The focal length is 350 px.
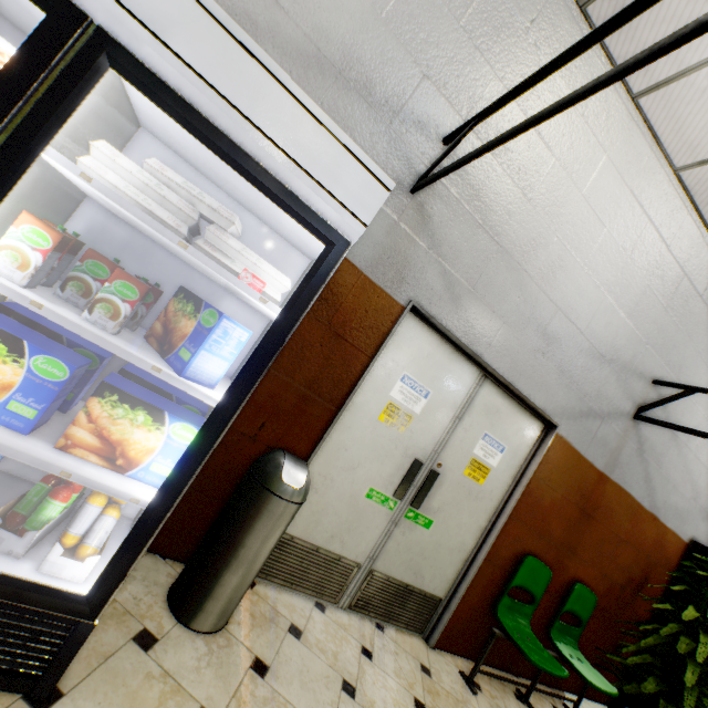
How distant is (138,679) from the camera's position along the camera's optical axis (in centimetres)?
149

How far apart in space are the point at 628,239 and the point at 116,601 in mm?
4723

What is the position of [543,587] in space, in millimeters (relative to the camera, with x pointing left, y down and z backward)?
(-1839, 2268, -3432)

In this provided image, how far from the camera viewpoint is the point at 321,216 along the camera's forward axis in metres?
1.37

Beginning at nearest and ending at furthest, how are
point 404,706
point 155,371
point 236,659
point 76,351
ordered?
point 155,371 < point 76,351 < point 236,659 < point 404,706

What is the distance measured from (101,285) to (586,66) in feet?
12.8

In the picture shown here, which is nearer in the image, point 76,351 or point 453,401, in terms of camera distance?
point 76,351

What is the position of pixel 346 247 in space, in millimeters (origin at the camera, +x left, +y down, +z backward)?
(29, -430, -1427)

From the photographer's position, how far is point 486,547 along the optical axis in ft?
10.6

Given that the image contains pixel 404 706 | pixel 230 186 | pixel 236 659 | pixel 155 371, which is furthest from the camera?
pixel 404 706

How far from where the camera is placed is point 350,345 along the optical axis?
2477mm

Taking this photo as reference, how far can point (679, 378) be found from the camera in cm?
397

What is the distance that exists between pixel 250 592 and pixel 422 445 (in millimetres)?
1610

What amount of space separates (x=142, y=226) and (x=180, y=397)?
767 millimetres

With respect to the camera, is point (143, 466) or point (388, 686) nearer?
point (143, 466)

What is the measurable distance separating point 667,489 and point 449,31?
204 inches

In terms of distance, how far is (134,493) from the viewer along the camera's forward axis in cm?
131

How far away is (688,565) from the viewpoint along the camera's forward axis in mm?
4414

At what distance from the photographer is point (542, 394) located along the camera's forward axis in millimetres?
3223

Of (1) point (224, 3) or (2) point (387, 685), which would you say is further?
(2) point (387, 685)

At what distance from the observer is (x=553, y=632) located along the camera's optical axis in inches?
140

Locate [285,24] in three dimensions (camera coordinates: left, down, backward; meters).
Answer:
(0.40, -1.92, -2.06)

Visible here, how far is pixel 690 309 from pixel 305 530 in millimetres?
4595
